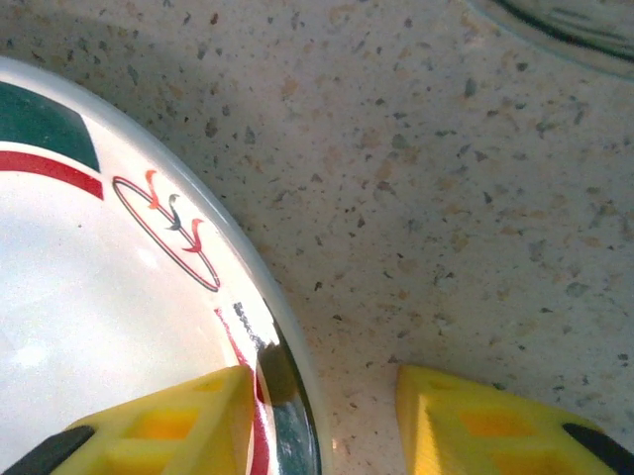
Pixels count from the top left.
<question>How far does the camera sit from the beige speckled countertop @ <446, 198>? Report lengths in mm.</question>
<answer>78 mm</answer>
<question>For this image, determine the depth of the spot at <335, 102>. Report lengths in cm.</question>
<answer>7.9 cm</answer>
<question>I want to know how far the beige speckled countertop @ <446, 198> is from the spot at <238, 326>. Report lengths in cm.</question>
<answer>5.4 cm</answer>
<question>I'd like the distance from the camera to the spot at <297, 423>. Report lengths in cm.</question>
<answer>8.9 cm</answer>
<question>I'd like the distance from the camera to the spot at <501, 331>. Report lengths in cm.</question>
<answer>8.2 cm</answer>
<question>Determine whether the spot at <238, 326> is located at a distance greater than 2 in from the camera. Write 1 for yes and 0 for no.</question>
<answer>1</answer>
